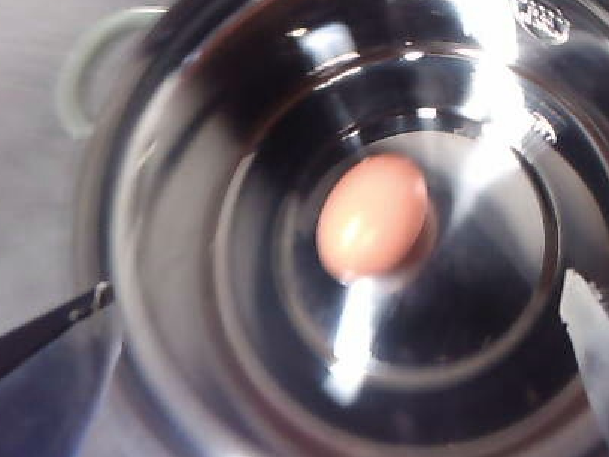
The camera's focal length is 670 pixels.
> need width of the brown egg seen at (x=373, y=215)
Approximately 43 millimetres
